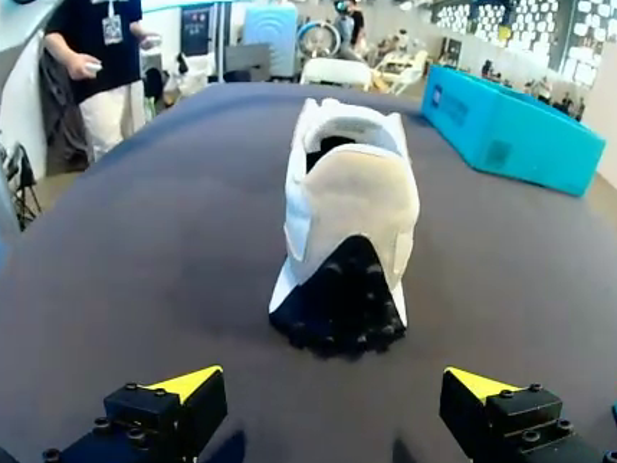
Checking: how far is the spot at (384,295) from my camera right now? About 15.5 centimetres
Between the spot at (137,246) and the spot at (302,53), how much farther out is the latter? About 269.7 centimetres
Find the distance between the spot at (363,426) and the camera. About 14.1 centimetres
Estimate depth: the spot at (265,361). About 17.4 centimetres
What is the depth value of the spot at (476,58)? About 457.6 centimetres
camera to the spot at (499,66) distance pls About 452.8 centimetres
